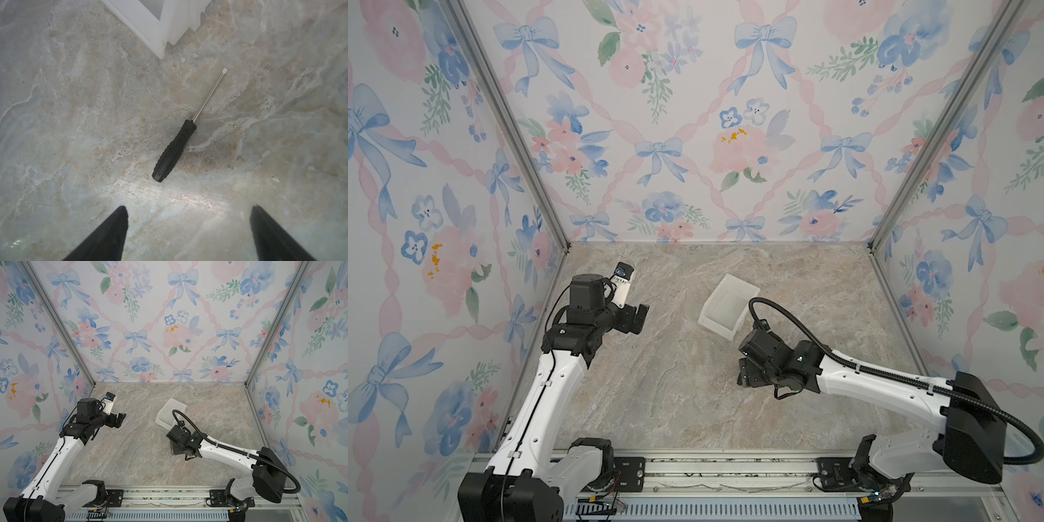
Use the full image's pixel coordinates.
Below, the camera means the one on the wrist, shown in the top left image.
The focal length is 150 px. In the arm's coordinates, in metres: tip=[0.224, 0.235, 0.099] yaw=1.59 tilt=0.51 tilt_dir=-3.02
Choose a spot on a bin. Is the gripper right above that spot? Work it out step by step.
Bin: at (148, 23)
Going straight down, the gripper lands at: (200, 176)
Gap right in the picture ≈ -0.048 m
Gap up in the picture ≈ 0.143 m
Picture right, in the arm's axes = (cos(yaw), sin(yaw)) = (cos(1.59), sin(1.59)) = (-0.019, 1.000)
Picture up, in the arm's axes = (-sin(yaw), cos(yaw)) = (-1.000, -0.019)
Move = gap right · picture right + gap up · picture up = -0.048 · (-0.019, 1.000) + 0.143 · (-1.000, -0.019) = (-0.142, -0.051) m
Goal = tip + move = (0.224, 0.235) + (-0.142, -0.051) = (0.082, 0.184) m
Distance to move = √((-0.142)² + (-0.051)²) = 0.151 m
Lined up (within 0.02 m)? 0.151 ≥ 0.02, so no
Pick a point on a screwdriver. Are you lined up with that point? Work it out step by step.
Screwdriver: at (176, 146)
Going straight down, the gripper lands at: (200, 176)
Gap right in the picture ≈ -0.027 m
Gap up in the picture ≈ 0.034 m
Picture right, in the arm's axes = (cos(yaw), sin(yaw)) = (cos(1.59), sin(1.59)) = (-0.019, 1.000)
Picture up, in the arm's axes = (-sin(yaw), cos(yaw)) = (-1.000, -0.019)
Move = gap right · picture right + gap up · picture up = -0.027 · (-0.019, 1.000) + 0.034 · (-1.000, -0.019) = (-0.033, -0.028) m
Goal = tip + move = (0.224, 0.235) + (-0.033, -0.028) = (0.191, 0.207) m
Distance to move = √((-0.033)² + (-0.028)²) = 0.043 m
Lined up (within 0.02 m)? 0.043 ≥ 0.02, so no
